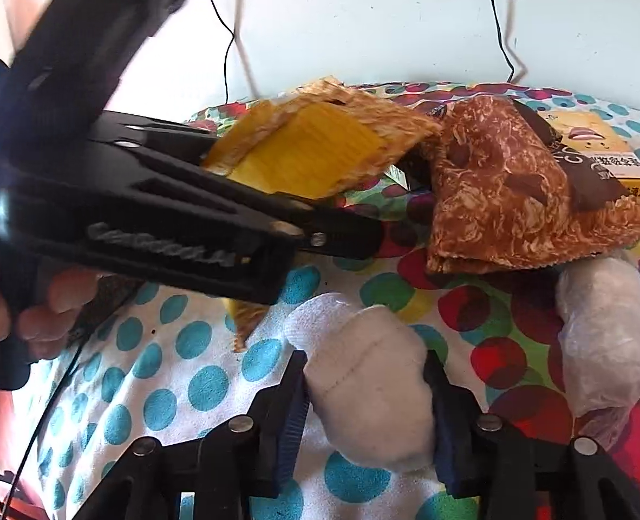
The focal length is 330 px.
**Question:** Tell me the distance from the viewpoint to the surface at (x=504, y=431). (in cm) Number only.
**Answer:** 6.5

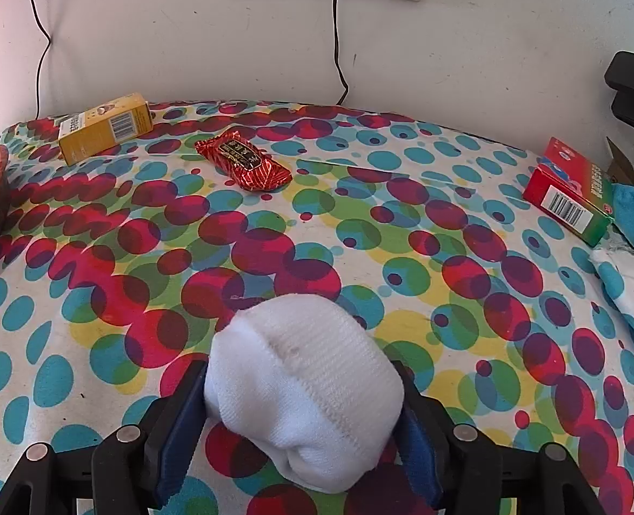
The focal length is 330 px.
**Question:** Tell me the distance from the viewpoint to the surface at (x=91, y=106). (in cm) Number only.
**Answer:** 32.8

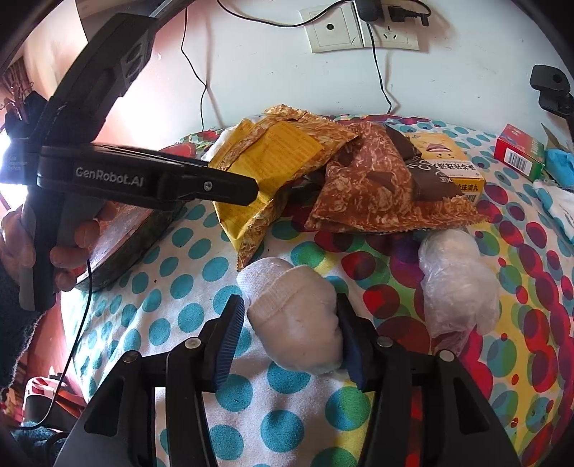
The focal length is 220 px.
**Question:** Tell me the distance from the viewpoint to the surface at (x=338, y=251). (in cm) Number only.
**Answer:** 15.1

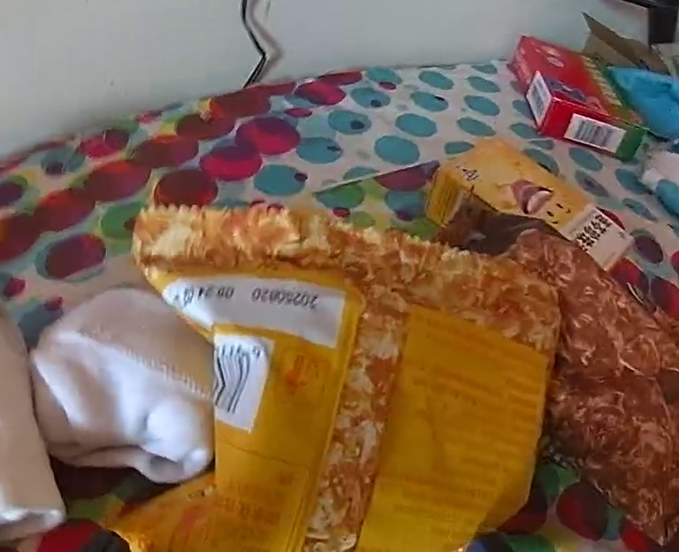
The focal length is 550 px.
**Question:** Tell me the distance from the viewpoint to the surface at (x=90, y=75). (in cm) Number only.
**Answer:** 26.7

